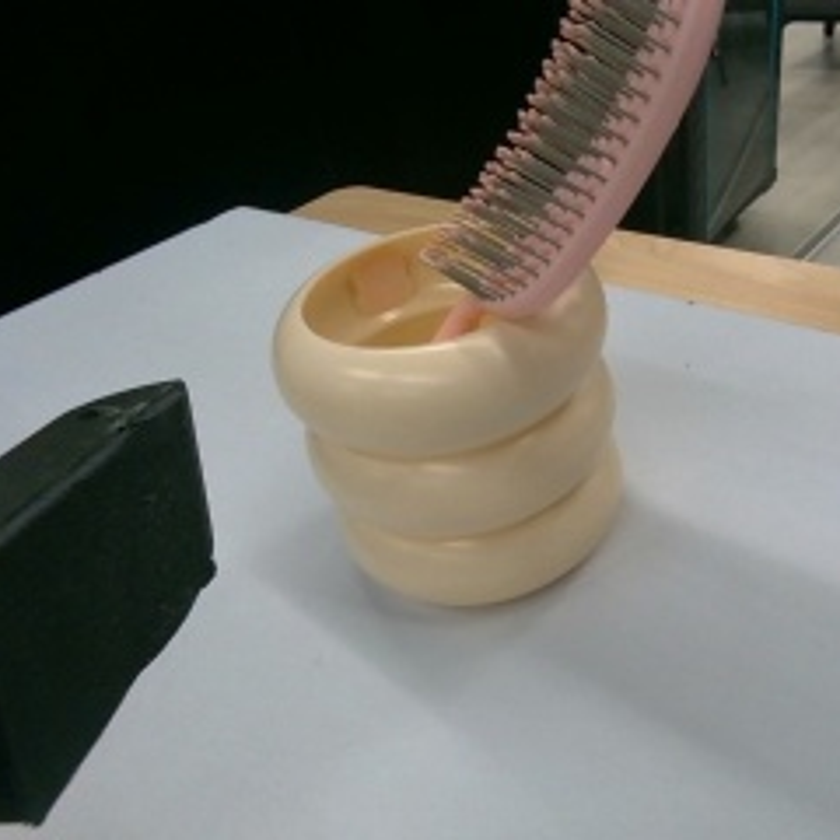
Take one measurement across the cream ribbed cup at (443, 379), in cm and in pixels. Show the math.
True size ≈ 12.7 cm
Edge pixels: (428, 228), (466, 604)
Size in pixels = √((466 − 428)² + (604 − 228)²) = 378 px
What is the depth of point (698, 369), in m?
0.34
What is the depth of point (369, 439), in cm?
21.0
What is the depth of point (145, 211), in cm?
117.1
